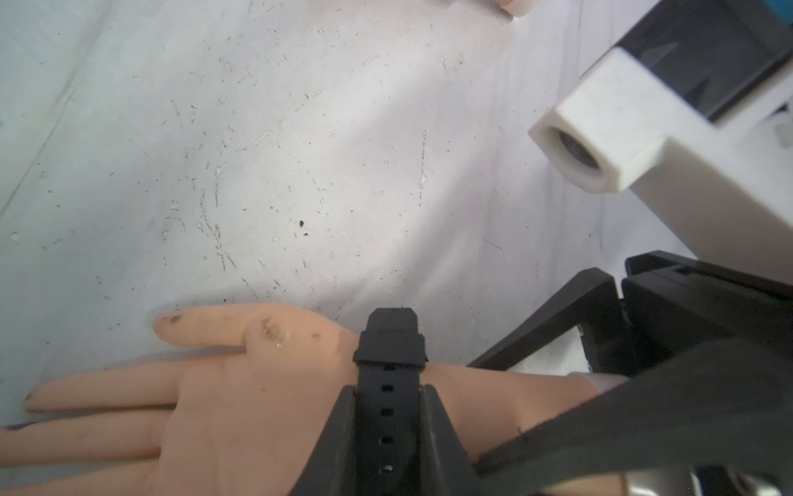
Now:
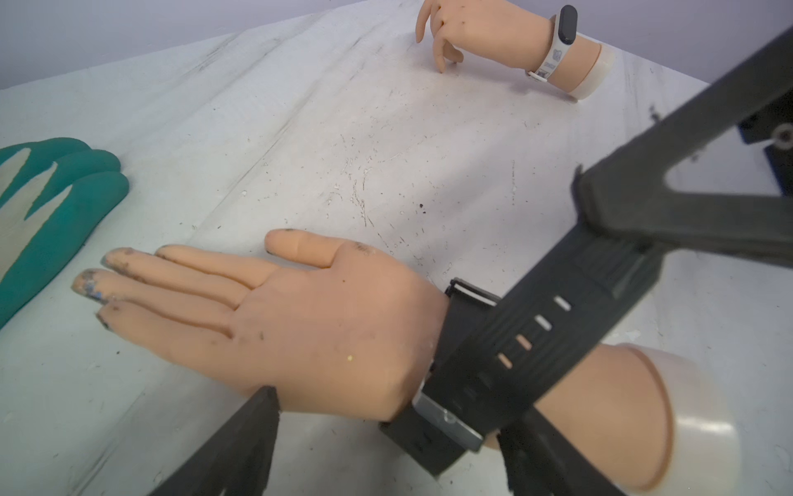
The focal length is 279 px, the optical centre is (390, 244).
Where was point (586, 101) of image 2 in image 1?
[523, 20]
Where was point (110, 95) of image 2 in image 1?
out of view
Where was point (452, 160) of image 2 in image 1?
[344, 139]
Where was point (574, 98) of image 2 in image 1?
[509, 14]
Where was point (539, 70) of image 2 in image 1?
out of view
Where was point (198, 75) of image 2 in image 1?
out of view
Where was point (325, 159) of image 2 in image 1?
[150, 154]
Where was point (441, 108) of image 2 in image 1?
[330, 36]
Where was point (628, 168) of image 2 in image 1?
moved
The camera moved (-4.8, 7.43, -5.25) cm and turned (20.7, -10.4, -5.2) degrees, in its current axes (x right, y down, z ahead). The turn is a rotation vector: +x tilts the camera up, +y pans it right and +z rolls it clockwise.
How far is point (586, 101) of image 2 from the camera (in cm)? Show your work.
Match in image 1: (523, 20)
Lens distortion: small, but non-square pixels can throw off triangulation
Depth ~ 31.8 cm
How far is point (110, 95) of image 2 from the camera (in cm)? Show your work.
Match in image 1: out of view, so can't triangulate
Depth ~ 28.3 cm
